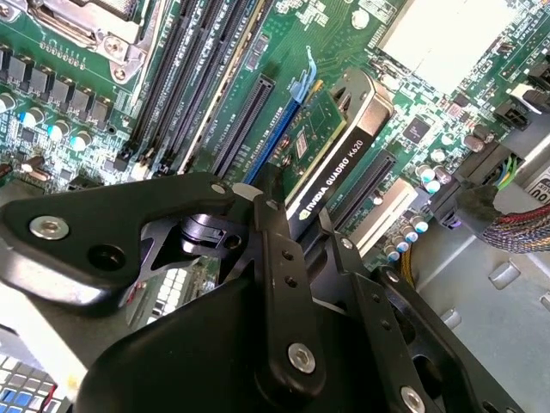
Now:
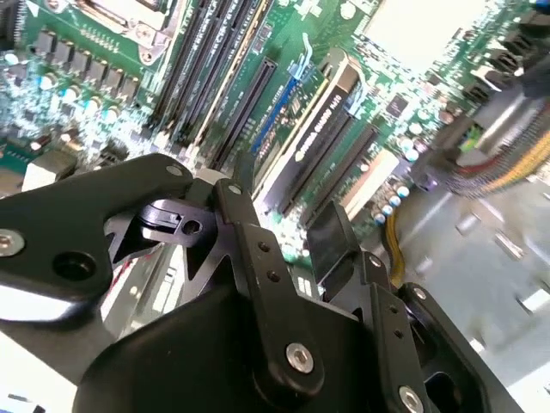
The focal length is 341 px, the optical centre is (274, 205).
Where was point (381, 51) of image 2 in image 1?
[399, 67]
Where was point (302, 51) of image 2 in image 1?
[305, 67]
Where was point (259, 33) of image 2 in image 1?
[253, 46]
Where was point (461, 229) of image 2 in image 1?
[495, 280]
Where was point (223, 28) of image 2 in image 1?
[209, 41]
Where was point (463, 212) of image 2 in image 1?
[498, 260]
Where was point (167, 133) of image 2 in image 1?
[145, 163]
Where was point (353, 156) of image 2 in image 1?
[365, 187]
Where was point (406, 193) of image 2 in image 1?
[424, 228]
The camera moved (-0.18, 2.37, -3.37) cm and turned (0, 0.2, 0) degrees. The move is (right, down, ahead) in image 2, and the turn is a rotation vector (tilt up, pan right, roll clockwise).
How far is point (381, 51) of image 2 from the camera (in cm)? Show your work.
In image 1: (399, 67)
Lens distortion: small
With the camera's turn undone = (399, 67) rotated by (0, -0.2, 0) degrees = (398, 67)
Parallax in x = 398 - 381 = 17 px
Pixels from centre = 398 - 274 = 124 px
Depth = (focal length * move right - pixels from centre * move ahead) / parallax = (341 * (-0.18) - 124 * (-3.37)) / 17 = (-61.38 - (-417.88)) / 17 = 356.5 / 17 = 21.0 cm
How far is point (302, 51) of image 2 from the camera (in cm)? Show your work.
In image 1: (305, 67)
Lens distortion: small
With the camera's turn undone = (305, 67) rotated by (0, -0.2, 0) degrees = (304, 67)
Parallax in y = 67 - 51 = 16 px
Pixels from centre = 67 - 205 = -138 px
Depth = (focal length * move down - pixels from centre * move ahead) / parallax = (341 * 2.37 - (-138) * (-3.37)) / 16 = (808.17 - 465.06) / 16 = 343.11 / 16 = 21.4 cm
